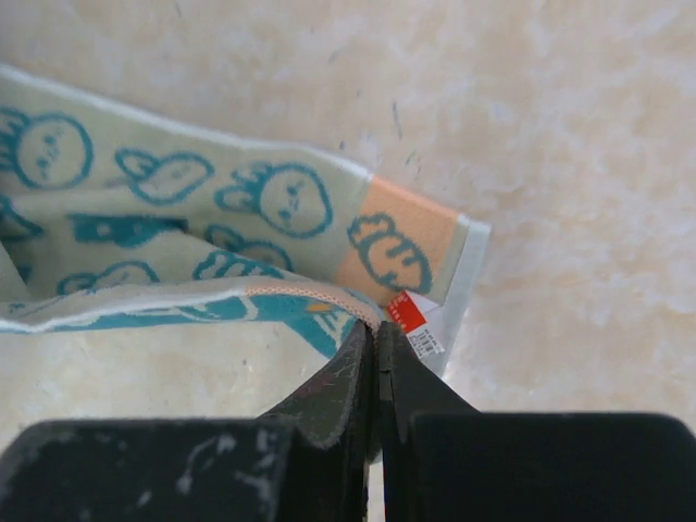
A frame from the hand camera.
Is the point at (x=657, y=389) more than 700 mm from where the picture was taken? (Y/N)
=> N
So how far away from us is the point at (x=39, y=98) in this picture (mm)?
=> 303 mm
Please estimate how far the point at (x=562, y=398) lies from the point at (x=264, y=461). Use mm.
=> 315 mm
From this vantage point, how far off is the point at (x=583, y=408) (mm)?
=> 298 mm
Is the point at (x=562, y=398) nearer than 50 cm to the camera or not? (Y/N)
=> Y
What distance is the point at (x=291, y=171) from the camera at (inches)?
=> 12 in
